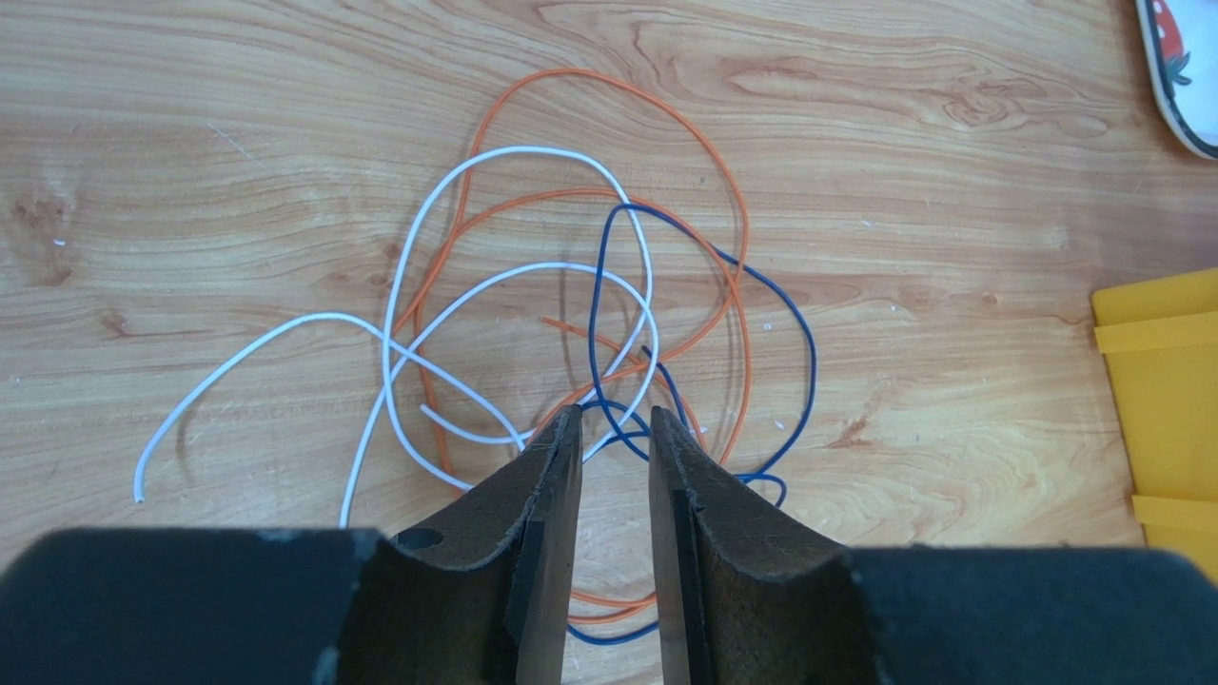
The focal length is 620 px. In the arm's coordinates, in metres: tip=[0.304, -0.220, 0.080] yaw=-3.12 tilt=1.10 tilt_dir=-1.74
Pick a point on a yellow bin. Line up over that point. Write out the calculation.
Yellow bin: at (1156, 315)
Where the gripper would land: (542, 438)
Gap right in the image ≈ 0.299 m
Gap up in the image ≈ 0.067 m
Image right, in the arm's axes = (cos(yaw), sin(yaw)) = (cos(-3.12), sin(-3.12)) = (-1.000, -0.022)
Image up, in the arm's axes = (-sin(yaw), cos(yaw)) = (0.022, -1.000)
Move = gap right · image right + gap up · image up = 0.299 · (-1.000, -0.022) + 0.067 · (0.022, -1.000) = (-0.298, -0.074) m
Goal = tip + move = (0.304, -0.220) + (-0.298, -0.074) = (0.006, -0.294) m
Length of the move = √((-0.298)² + (-0.074)²) = 0.307 m
Lined up before the move (within 0.02 m)? 0.307 ≥ 0.02, so no
